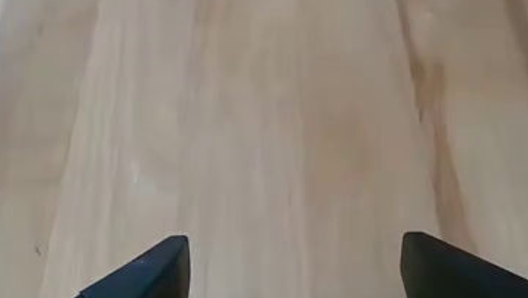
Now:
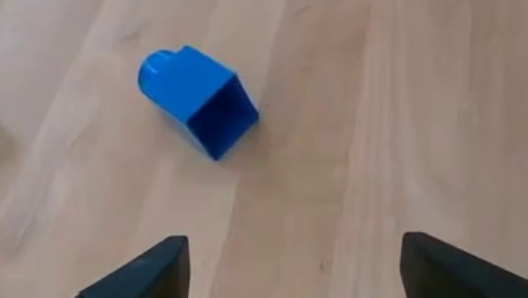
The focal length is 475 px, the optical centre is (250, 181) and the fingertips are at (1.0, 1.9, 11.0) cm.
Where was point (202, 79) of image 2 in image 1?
out of view
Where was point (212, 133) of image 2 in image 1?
out of view
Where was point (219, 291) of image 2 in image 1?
out of view
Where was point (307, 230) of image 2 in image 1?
[23, 213]
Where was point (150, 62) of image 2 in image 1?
out of view
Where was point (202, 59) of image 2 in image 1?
out of view
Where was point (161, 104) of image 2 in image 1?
out of view
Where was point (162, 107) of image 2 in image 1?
out of view
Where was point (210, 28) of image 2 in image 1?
out of view
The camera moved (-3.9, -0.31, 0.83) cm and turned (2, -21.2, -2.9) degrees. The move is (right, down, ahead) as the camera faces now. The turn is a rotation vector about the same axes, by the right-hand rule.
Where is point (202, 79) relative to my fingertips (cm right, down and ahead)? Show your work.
Same point in image 1: out of view, so can't triangulate
Depth by eye ≈ 20.9 cm
Right of the camera = (x − centre x) × depth ÷ focal length = (202 − 250) × 20.9 ÷ 475 = -2.1 cm
Down from the camera = (y − centre y) × depth ÷ focal length = (79 − 181) × 20.9 ÷ 475 = -4.5 cm
Offset = (right, down, depth) − fingertips = (-2.1, -4.5, 20.9) − (1.0, 1.9, 11.0) = (-3.1, -6.4, 9.9) cm
If I closed now, would that point be between the fingertips? no
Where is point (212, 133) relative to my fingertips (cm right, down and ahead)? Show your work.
Same point in image 1: out of view, so can't triangulate
Depth by eye ≈ 21.4 cm
Right of the camera = (x − centre x) × depth ÷ focal length = (212 − 250) × 21.4 ÷ 475 = -1.7 cm
Down from the camera = (y − centre y) × depth ÷ focal length = (133 − 181) × 21.4 ÷ 475 = -2.2 cm
Offset = (right, down, depth) − fingertips = (-1.7, -2.2, 21.4) − (1.0, 1.9, 11.0) = (-2.7, -4.1, 10.4) cm
If I closed now, would that point be between the fingertips? no
